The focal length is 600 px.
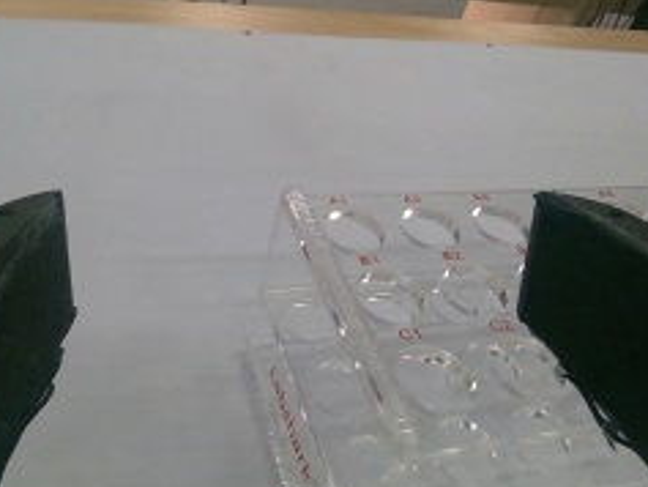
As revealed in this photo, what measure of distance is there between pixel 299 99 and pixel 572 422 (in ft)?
0.85

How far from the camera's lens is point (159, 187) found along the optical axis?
0.27 metres

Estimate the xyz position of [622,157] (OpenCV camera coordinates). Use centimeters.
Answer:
(18.0, -5.3, 39.2)

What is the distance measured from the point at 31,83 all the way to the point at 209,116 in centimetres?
10.1

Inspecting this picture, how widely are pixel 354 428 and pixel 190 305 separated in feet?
0.25

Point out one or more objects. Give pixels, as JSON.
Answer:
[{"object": "clear rack", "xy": [419, 351]}]

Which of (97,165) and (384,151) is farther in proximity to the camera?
(384,151)

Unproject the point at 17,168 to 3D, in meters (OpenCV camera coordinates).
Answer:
(-0.139, -0.034, 0.252)

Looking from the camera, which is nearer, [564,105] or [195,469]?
[195,469]

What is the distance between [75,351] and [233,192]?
0.11m

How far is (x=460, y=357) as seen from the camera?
0.467 ft

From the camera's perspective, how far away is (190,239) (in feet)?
0.81

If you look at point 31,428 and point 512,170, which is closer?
point 31,428

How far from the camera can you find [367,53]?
1.419 feet

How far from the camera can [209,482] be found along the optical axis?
0.571ft

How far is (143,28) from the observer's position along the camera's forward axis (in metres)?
0.39

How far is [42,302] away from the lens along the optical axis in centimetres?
7.8

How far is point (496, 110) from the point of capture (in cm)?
40.3
